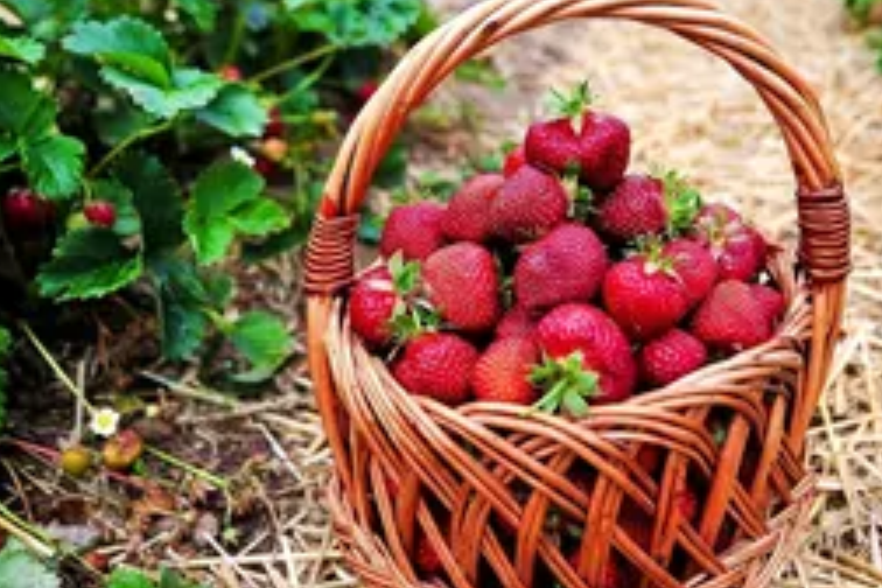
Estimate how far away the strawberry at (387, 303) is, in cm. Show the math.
Edges: (391, 258), (391, 345)
Physical size ≈ 3.2 cm
Apparent size = 345 − 258 = 87 px
Focal length ≈ 940 px
Depth = focal length × physical size ÷ apparent size = 940 × 3.2 ÷ 87 = 34.6 cm
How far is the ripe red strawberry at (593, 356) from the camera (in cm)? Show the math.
Edges: (545, 313), (635, 386)
Physical size ≈ 4.1 cm
Apparent size = √((635 − 545)² + (386 − 313)²) = 116 px
Depth = focal length × physical size ÷ apparent size = 940 × 4.1 ÷ 116 = 33.2 cm
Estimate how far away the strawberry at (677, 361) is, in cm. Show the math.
Edges: (640, 375), (704, 344)
Physical size ≈ 2.5 cm
Apparent size = √((704 − 640)² + (375 − 344)²) = 71 px
Depth = focal length × physical size ÷ apparent size = 940 × 2.5 ÷ 71 = 33.1 cm
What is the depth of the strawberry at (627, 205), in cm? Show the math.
Edges: (594, 213), (669, 213)
Physical size ≈ 2.9 cm
Apparent size = 669 − 594 = 75 px
Depth = focal length × physical size ÷ apparent size = 940 × 2.9 ÷ 75 = 36.3 cm
